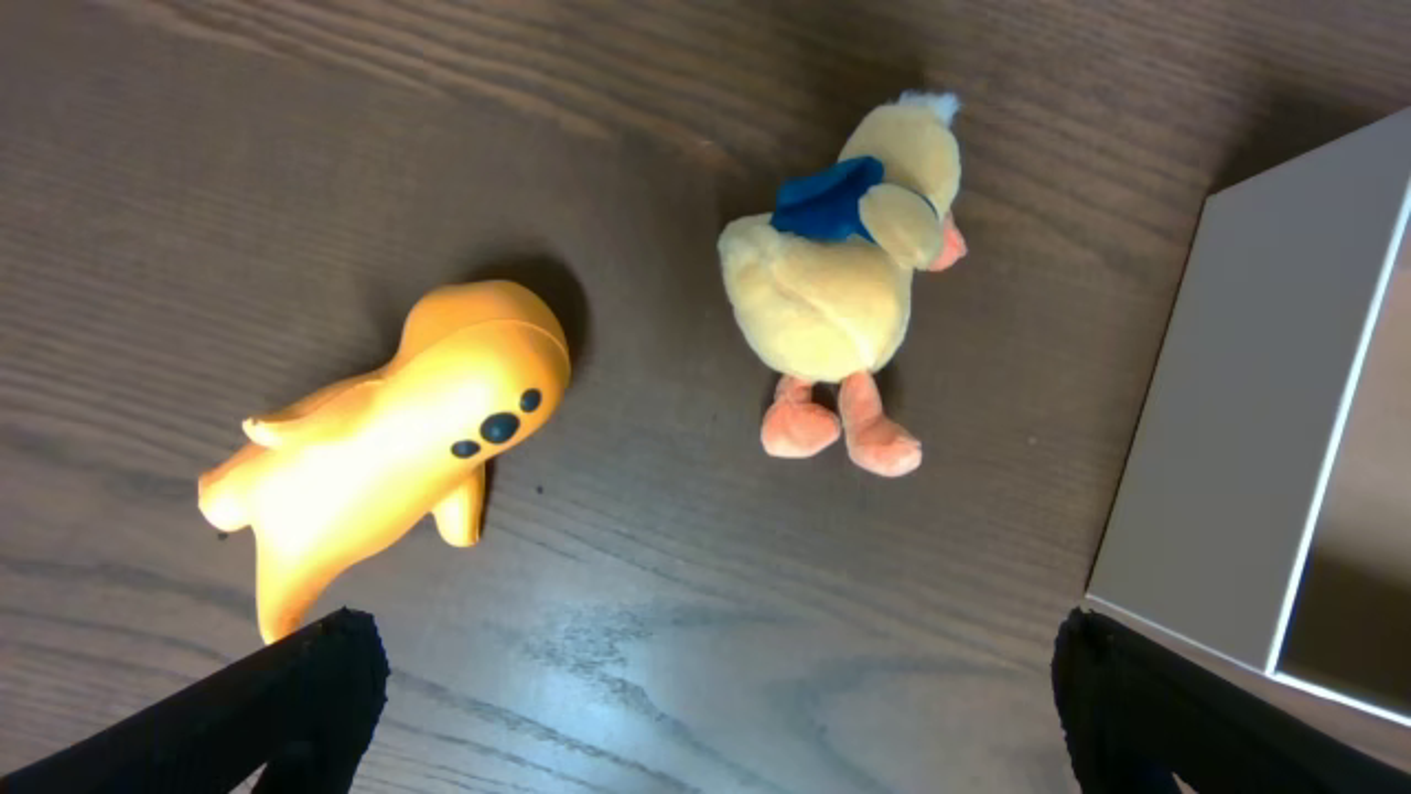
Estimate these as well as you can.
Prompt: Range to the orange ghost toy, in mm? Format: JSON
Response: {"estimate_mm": 242}

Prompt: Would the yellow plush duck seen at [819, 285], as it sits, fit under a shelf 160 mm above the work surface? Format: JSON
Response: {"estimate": true}

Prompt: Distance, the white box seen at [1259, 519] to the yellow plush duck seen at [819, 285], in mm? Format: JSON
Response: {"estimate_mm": 163}

